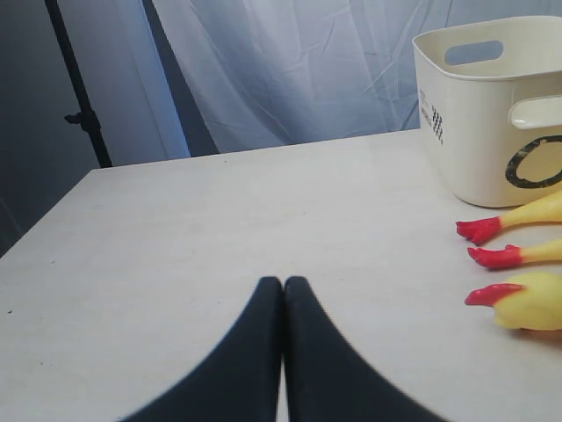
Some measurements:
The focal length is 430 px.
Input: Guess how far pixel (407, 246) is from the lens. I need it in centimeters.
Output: About 42.9 centimeters from the camera.
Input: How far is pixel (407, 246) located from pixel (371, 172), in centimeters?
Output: It comes to 16.3 centimeters.
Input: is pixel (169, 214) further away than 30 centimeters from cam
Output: yes
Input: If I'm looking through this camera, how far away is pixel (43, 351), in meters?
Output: It's about 0.392 meters away.
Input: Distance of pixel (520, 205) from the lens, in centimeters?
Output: Approximately 44.5 centimeters.
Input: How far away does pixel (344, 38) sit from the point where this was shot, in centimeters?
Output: About 76.5 centimeters.
